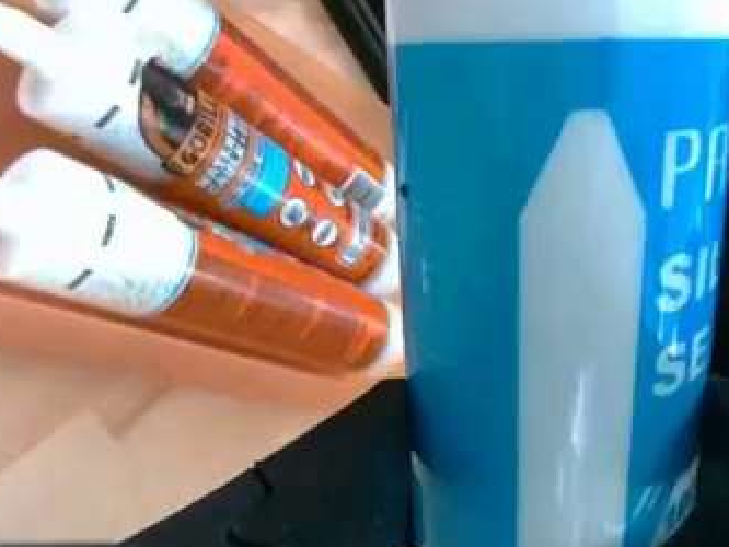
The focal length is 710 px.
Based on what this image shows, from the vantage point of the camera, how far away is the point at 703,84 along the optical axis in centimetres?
7.6

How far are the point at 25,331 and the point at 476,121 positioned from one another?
261mm

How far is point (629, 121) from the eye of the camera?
0.07m

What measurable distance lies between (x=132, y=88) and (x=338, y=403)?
0.688ft

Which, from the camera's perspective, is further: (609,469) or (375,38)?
(375,38)

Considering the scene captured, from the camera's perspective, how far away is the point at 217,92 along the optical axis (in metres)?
0.34

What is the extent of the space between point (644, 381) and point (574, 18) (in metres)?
0.04

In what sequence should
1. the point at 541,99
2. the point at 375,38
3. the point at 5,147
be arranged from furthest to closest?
1. the point at 375,38
2. the point at 5,147
3. the point at 541,99

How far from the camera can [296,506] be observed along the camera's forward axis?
0.07 m

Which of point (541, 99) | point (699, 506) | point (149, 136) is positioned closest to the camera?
point (541, 99)

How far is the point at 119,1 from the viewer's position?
1.000 feet

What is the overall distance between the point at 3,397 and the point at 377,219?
0.20m

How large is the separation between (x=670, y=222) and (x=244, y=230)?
0.28 metres

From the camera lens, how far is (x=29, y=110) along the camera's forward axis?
0.926 ft

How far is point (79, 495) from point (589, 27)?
1.008ft

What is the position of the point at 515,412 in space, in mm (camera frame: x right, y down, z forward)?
(19, 17, 87)

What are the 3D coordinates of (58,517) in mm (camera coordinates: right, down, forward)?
(-122, 99, 310)

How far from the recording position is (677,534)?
0.09 m

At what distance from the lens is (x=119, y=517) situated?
326mm

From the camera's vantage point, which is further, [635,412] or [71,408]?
[71,408]

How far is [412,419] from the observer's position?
100mm

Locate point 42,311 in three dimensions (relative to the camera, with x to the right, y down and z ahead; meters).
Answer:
(-0.113, 0.014, 0.279)
